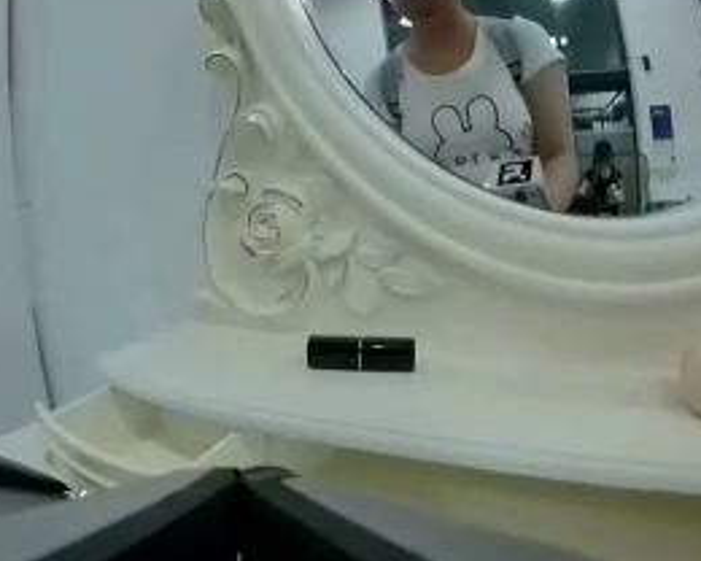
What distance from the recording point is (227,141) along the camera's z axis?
1.136ft

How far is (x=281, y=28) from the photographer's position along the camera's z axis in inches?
11.63

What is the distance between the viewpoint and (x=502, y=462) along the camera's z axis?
0.19 meters

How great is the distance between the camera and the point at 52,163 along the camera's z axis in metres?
0.53

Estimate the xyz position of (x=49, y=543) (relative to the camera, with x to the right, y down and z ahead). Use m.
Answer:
(-0.051, 0.049, 0.053)

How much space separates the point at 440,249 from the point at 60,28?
2.165 ft

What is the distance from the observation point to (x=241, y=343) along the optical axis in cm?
34.4

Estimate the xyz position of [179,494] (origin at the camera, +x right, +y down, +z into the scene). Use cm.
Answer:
(-3.7, 5.0, 8.2)

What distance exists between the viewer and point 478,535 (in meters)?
0.08

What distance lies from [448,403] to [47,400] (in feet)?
2.62

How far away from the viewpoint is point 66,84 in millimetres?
484

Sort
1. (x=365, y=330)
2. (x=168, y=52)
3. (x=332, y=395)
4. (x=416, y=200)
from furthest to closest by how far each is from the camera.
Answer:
1. (x=168, y=52)
2. (x=365, y=330)
3. (x=416, y=200)
4. (x=332, y=395)

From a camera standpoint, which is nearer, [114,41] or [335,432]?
[335,432]

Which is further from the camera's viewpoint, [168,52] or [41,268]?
[41,268]

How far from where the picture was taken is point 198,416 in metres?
0.24

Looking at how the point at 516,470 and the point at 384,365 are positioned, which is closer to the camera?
the point at 516,470

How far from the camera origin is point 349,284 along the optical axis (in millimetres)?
331

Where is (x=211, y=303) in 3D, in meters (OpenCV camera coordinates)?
(-0.136, 0.024, 0.387)

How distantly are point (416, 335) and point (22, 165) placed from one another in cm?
73.6

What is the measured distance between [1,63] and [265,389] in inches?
31.43

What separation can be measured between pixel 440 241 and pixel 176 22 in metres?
0.38

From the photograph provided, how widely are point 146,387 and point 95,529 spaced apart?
0.691 feet

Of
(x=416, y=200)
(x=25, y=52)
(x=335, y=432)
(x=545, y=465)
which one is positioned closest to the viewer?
(x=545, y=465)
